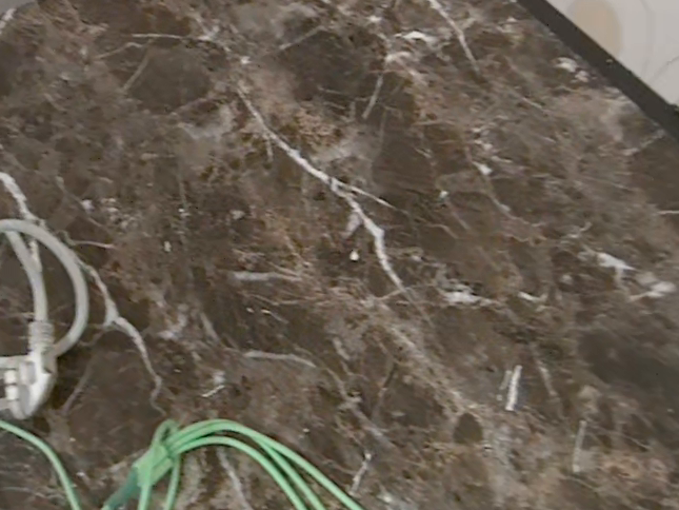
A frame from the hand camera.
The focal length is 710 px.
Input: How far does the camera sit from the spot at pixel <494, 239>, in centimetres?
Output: That's 45 centimetres.
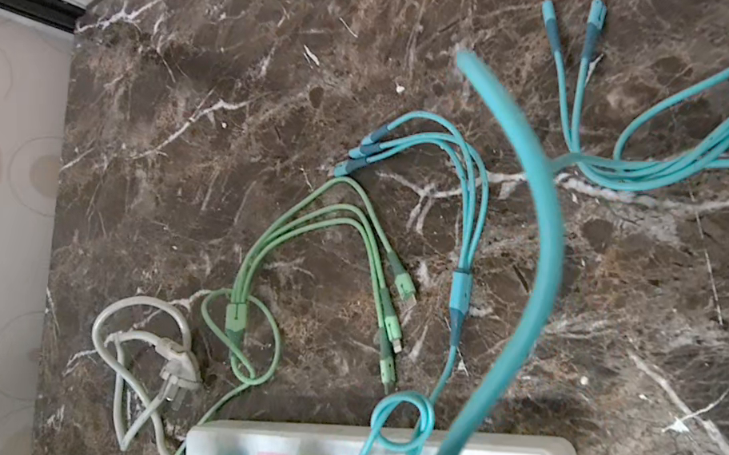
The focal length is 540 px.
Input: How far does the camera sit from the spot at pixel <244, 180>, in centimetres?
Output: That's 48 centimetres.
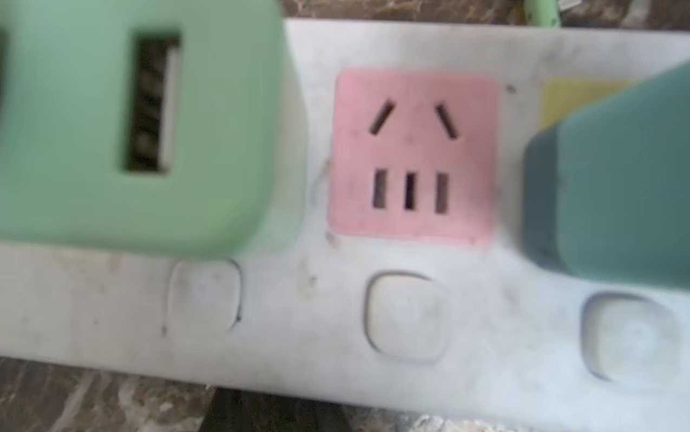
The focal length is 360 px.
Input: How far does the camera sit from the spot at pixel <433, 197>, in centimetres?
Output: That's 8 centimetres.
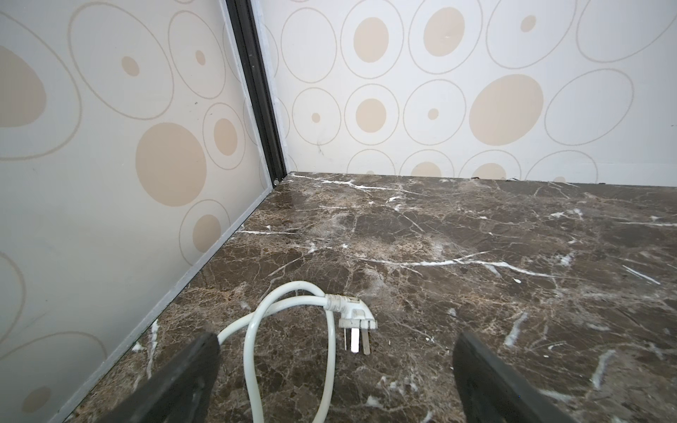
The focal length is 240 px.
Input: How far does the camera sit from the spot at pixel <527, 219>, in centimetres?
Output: That's 32 centimetres.
